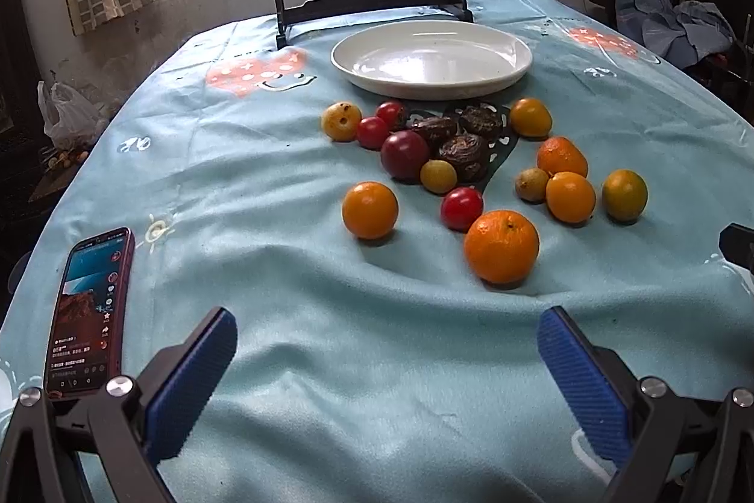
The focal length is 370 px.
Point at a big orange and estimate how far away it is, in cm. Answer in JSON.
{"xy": [501, 246], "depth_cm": 20.2}
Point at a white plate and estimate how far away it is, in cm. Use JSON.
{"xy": [427, 58], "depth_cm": 47.7}
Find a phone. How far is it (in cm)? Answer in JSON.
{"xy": [89, 309], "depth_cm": 20.8}
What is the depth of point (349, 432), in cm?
14.3
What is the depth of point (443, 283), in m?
0.224
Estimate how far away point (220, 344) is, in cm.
9.6
